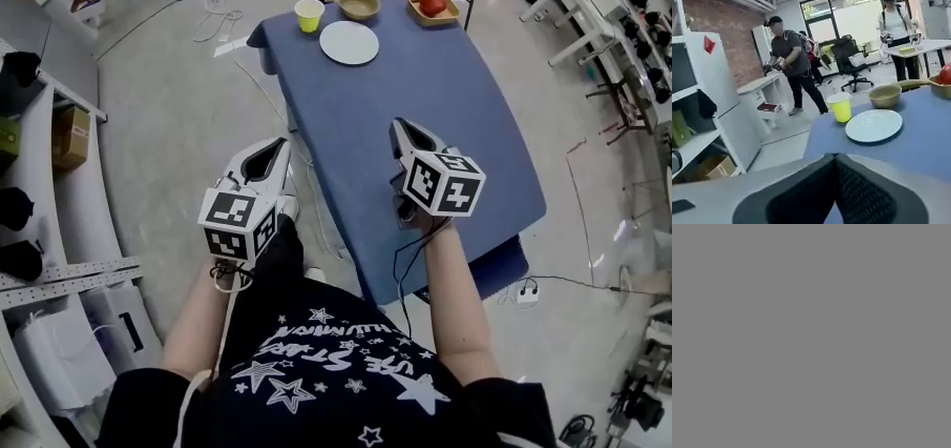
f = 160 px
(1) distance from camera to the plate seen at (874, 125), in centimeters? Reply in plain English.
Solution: The distance between the lens and the plate seen at (874, 125) is 43 centimeters.
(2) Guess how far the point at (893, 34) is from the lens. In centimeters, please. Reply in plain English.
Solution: The z-distance from the camera to the point at (893, 34) is 172 centimeters.
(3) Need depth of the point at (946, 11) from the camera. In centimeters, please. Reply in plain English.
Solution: The point at (946, 11) appears at a camera distance of 314 centimeters.
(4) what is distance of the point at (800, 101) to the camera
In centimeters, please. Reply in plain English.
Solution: The camera's distance to the point at (800, 101) comes out to 288 centimeters.
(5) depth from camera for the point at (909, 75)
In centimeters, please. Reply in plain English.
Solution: The point at (909, 75) sits 196 centimeters from the camera.
